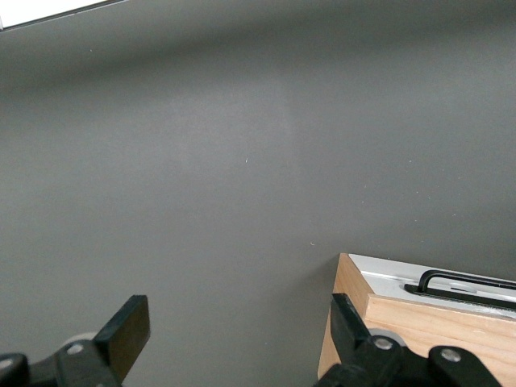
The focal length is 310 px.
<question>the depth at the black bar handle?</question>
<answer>roughly 439mm</answer>
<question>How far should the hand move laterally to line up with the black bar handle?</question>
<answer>right 249mm</answer>
